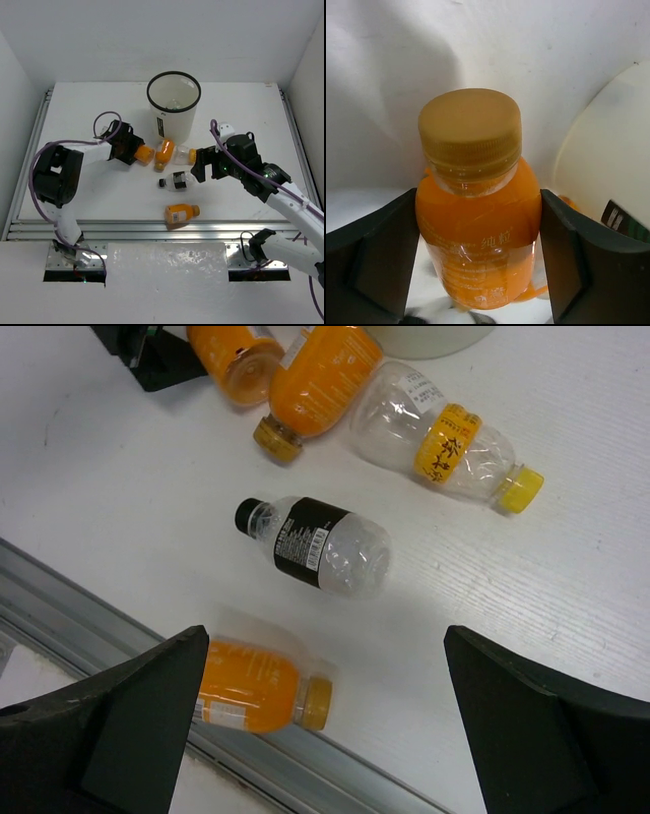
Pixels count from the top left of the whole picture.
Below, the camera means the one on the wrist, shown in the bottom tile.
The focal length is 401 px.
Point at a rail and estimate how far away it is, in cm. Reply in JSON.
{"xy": [61, 599], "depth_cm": 40.9}
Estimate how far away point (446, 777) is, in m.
0.315
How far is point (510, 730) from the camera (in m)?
0.096
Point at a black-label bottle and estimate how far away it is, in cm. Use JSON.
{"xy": [315, 547], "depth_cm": 28.3}
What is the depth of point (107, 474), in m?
0.404
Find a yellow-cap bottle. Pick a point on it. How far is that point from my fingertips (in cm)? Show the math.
Where the fingertips would meet: pixel (324, 635), depth: about 14.9 cm
Yellow-cap bottle: pixel (447, 444), depth: about 27.7 cm
Ahead = object depth - fingertip depth = 27.7 - 14.9 = 12.8 cm
Right of the fingertips: about 8.4 cm
Down from the fingertips: about -11.3 cm
Total distance = sqrt(ahead^2 + right^2 + down^2) = sqrt(12.8^2 + 8.4^2 + (-11.3)^2) = 19.0 cm
